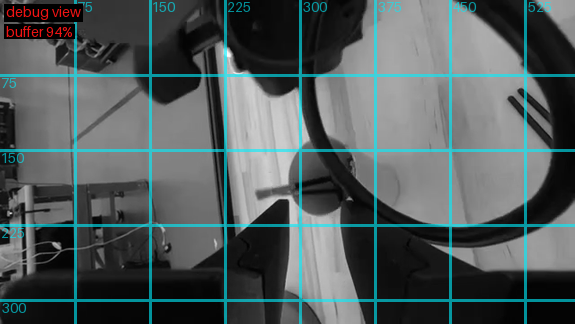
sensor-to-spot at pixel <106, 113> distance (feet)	10.8
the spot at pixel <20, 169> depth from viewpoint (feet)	18.2
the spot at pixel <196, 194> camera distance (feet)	7.0
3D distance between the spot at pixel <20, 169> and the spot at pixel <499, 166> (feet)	24.7
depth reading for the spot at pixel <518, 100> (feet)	0.9
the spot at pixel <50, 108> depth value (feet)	14.7
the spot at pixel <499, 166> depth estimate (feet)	0.9
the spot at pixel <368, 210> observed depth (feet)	0.3
